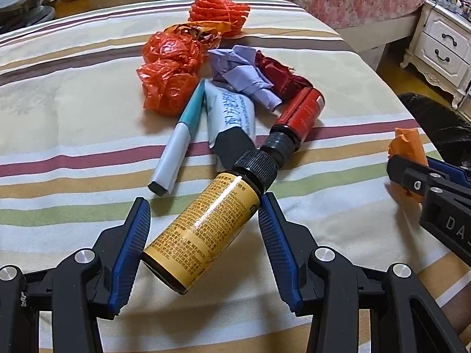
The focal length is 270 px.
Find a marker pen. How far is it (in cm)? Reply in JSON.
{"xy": [164, 177], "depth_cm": 14.7}
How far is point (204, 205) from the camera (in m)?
0.103
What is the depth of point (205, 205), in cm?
10.4
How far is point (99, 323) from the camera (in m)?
0.102
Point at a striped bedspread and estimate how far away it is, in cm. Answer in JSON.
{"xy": [23, 144], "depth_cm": 18.2}
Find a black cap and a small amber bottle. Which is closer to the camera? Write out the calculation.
Black cap: pixel (257, 163), depth ~ 11.7 cm
Small amber bottle: pixel (183, 251), depth ~ 9.1 cm
Comparison: 9.1 < 11.7
Closer: small amber bottle
